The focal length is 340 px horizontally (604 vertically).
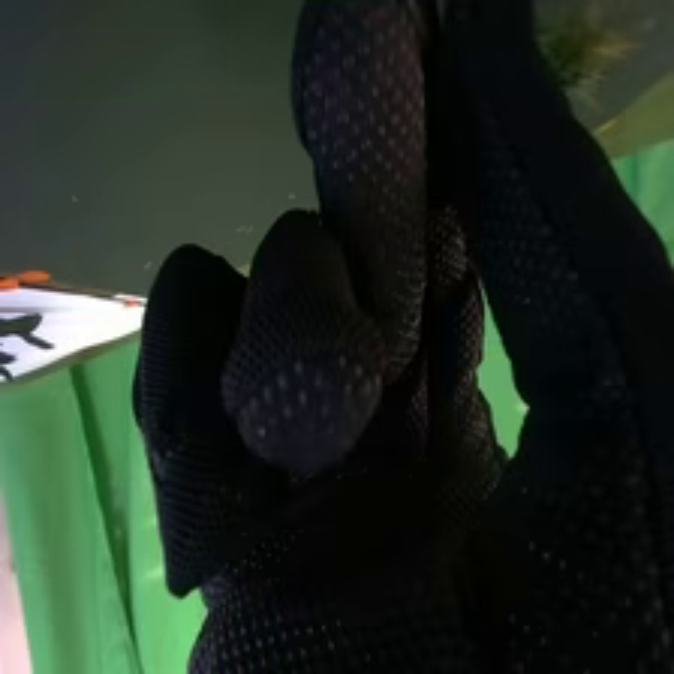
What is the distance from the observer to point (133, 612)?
832mm

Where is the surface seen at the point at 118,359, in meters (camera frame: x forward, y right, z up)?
(0.855, -0.561, -0.036)

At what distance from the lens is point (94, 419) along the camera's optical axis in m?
0.860

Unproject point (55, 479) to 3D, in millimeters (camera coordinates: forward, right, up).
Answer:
(844, -714, -206)

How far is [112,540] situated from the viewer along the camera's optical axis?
0.843 meters

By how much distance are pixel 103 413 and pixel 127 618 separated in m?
0.293

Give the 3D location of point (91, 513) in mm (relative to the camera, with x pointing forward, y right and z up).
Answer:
(847, -625, -253)

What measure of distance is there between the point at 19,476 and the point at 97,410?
19.7 cm

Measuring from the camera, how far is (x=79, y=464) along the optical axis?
85.0cm

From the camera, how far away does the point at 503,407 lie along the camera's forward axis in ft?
2.417

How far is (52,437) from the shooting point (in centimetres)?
84.4

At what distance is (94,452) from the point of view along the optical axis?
856mm

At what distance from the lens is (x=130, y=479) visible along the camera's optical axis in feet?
2.762

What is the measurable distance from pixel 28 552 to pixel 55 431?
180 mm

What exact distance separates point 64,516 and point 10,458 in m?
0.147

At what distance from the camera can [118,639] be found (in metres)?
0.833
